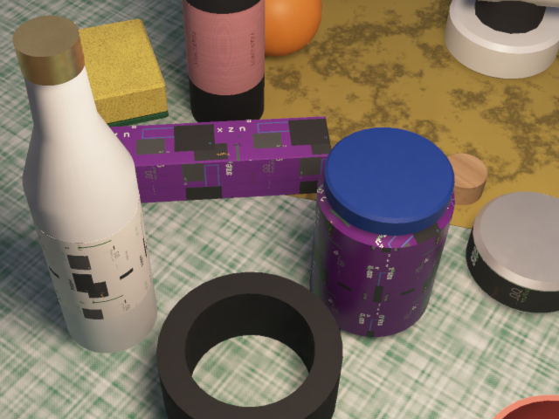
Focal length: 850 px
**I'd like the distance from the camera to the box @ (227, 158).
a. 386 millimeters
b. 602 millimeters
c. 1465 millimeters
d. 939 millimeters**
b

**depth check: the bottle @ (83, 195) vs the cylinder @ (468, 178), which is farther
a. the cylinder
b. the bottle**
a

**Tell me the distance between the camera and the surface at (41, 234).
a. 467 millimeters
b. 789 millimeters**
a

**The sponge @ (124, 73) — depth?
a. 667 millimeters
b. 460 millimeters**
a

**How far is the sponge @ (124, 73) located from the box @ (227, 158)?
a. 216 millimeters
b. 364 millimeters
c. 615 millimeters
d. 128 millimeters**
d

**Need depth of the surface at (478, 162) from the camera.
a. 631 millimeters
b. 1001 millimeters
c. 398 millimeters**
a

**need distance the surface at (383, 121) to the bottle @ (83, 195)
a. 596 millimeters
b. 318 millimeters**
b

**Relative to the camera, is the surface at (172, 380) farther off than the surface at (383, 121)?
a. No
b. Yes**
a

